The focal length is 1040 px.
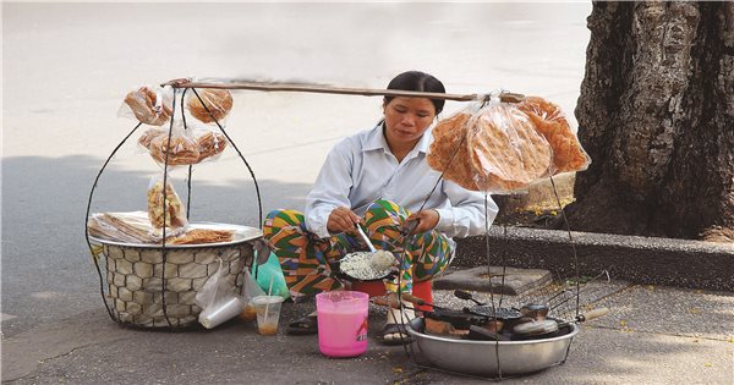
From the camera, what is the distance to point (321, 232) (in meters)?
3.97

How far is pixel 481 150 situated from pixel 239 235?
1334mm

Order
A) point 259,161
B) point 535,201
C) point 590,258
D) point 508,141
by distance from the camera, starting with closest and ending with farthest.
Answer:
point 508,141, point 590,258, point 535,201, point 259,161

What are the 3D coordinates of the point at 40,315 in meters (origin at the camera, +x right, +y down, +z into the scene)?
(-1.44, 0.55, 4.60)

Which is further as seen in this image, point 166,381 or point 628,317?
point 628,317

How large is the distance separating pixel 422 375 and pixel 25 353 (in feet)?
5.07

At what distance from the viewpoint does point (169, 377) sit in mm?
3629

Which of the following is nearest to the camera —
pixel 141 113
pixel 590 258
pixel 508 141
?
pixel 508 141

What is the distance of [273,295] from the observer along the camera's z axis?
4.50 meters

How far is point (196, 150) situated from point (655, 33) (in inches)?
92.6

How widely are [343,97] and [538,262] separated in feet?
24.7

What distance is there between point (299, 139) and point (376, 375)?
6.22m

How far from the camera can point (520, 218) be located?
5.91m

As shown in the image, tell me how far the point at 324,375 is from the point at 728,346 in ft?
5.13

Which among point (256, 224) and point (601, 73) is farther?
point (256, 224)

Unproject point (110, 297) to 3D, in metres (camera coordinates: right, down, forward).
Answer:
(-1.05, 0.43, 4.27)

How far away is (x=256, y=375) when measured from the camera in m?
3.62

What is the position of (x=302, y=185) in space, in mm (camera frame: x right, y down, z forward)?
(-482, -55, 7832)

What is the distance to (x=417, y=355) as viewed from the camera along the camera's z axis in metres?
3.77

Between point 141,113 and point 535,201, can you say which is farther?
point 535,201

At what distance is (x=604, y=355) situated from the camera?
3.86 m

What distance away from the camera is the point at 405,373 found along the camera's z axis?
3.62 m

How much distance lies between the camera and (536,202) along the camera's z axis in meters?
6.14
